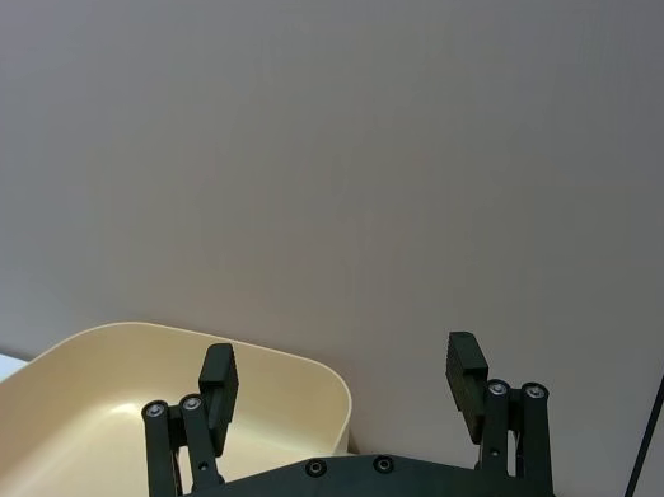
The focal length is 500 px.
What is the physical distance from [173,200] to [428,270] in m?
0.186

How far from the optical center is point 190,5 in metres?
0.291

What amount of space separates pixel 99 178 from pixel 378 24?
0.238m

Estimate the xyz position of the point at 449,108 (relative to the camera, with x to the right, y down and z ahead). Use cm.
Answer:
(6.2, -7.4, 26.4)

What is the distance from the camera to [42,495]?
359 millimetres

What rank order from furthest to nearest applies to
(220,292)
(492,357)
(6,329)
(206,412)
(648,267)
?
(6,329) > (220,292) > (492,357) > (648,267) > (206,412)

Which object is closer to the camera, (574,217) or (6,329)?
(574,217)

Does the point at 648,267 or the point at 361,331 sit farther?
the point at 361,331

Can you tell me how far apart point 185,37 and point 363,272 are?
0.598ft

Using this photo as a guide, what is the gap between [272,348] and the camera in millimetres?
384

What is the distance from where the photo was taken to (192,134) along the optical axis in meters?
0.328

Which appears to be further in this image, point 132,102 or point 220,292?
point 220,292

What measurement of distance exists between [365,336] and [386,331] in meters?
0.016

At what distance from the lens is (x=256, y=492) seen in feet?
0.370

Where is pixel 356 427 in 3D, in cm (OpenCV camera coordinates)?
(1.9, 13.9, 38.9)

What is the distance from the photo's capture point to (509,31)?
0.240m

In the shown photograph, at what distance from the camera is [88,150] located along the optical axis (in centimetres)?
36.7

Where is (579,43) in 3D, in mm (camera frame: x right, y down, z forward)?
(115, -95, 232)

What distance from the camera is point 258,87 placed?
297mm

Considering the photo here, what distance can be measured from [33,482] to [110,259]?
174mm

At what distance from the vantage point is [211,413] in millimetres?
152

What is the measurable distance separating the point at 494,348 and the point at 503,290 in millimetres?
43

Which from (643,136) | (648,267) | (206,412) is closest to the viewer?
(206,412)
